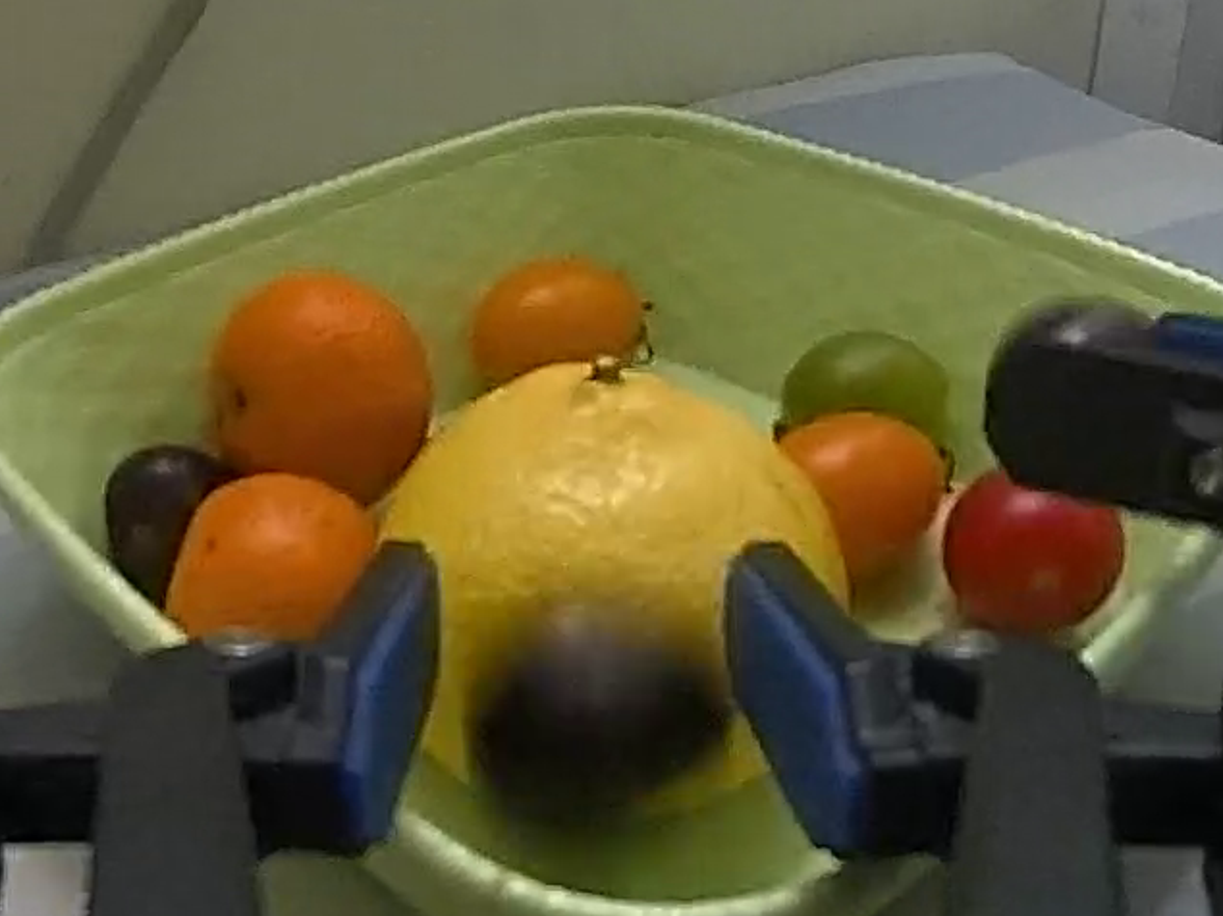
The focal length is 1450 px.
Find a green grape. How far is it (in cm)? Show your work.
Location: (870, 378)
Opposite edges: (783, 377), (952, 393)
Apparent span = √((952 − 783)² + (393 − 377)²) = 170 px
Physical span ≈ 3.1 cm
Distance = focal length × physical span / apparent span = 1450 × 3.1 / 170 = 26.4 cm
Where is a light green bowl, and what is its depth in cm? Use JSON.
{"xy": [108, 311], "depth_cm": 23.8}
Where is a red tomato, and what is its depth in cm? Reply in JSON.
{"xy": [1034, 552], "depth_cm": 20.2}
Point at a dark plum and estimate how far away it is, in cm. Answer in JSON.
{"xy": [157, 504], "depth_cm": 21.6}
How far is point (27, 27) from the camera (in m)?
0.35
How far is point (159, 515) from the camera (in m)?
0.21
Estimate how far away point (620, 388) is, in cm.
18.6
